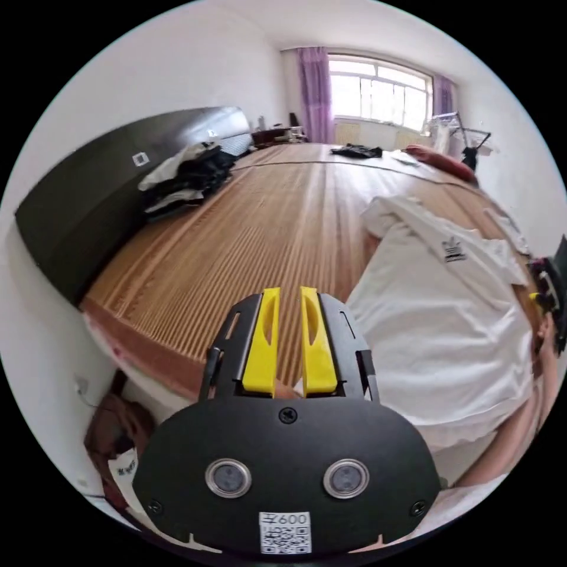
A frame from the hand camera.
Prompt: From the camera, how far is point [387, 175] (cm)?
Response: Estimated at 67.6cm.

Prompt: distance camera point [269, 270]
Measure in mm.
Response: I'd estimate 368mm.

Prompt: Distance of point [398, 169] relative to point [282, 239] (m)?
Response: They're about 1.013m apart.

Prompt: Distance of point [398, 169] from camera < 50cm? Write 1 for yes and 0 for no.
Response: 0

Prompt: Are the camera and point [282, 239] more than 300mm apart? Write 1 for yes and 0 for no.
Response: 1

